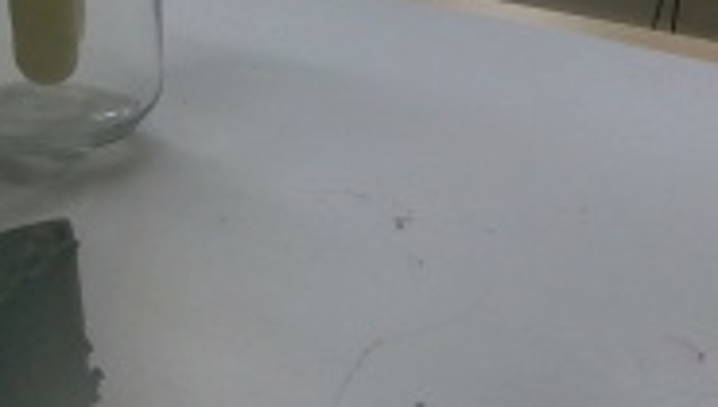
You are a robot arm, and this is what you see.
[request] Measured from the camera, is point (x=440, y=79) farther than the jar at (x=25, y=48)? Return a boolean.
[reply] true
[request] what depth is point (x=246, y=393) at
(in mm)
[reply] Estimated at 211mm.
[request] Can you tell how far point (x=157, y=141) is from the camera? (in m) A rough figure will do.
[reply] Somewhere near 0.34m.
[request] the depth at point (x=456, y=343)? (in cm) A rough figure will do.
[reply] The depth is 23cm.
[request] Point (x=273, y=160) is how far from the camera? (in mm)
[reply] I'd say 323mm.
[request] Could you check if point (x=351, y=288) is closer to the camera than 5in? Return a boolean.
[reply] false
